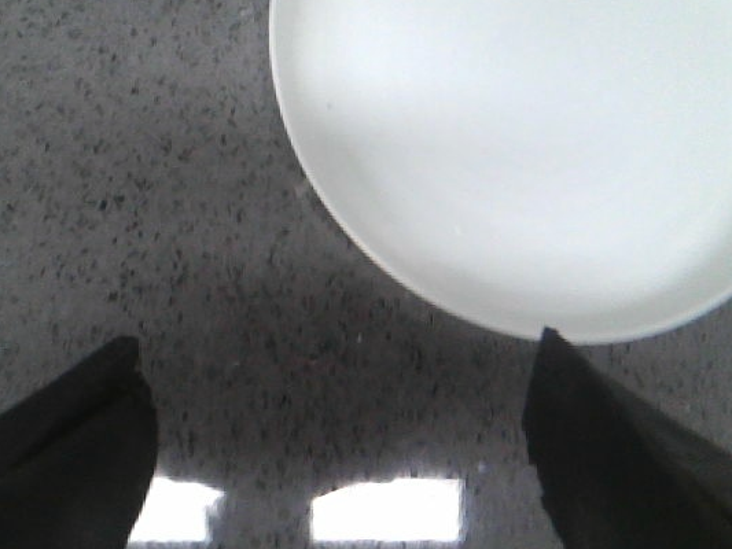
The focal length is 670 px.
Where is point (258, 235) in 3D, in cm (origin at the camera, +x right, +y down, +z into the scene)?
(-3.5, -1.3, 21.8)

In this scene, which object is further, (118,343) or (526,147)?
(526,147)

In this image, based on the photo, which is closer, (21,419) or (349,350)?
(21,419)

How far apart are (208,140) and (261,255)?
1.68 inches

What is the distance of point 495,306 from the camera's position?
213mm

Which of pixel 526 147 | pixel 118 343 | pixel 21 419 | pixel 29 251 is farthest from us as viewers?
pixel 526 147

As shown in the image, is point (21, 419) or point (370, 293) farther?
point (370, 293)

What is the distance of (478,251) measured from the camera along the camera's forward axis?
222mm

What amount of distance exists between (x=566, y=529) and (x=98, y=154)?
17.8 cm

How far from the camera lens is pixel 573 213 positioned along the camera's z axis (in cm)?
22.9

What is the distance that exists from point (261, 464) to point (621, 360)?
120 millimetres

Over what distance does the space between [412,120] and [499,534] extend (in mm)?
135

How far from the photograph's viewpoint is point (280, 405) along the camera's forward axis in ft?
0.692

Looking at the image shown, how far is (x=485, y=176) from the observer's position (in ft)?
0.746

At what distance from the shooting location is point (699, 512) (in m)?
0.072

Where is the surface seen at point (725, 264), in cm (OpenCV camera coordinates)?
(12.1, -0.4, 23.1)

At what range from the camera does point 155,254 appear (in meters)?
0.213

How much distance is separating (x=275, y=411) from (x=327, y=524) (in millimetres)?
37

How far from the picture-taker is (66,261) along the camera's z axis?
21.0cm

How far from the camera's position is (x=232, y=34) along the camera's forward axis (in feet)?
0.741

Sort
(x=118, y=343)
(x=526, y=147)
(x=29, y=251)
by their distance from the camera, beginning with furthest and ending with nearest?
(x=526, y=147) → (x=29, y=251) → (x=118, y=343)

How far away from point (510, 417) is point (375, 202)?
81mm

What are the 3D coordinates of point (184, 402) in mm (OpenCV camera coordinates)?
(-56, 39, 208)
